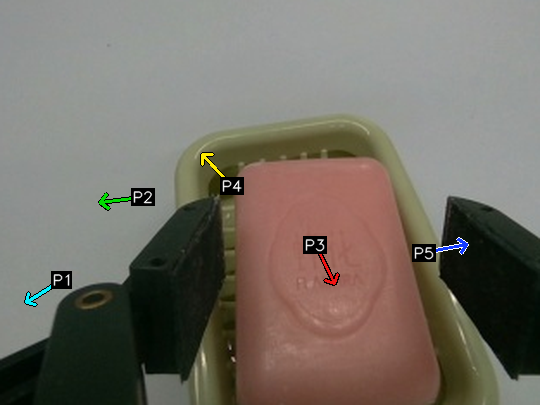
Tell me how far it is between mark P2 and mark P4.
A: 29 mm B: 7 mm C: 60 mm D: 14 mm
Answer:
C
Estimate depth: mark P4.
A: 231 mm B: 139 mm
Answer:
B
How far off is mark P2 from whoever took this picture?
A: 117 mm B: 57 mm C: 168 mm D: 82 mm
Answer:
C
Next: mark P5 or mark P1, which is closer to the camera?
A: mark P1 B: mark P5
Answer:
B
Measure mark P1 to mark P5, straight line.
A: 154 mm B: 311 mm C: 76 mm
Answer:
A
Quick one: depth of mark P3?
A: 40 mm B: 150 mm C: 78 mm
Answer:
C
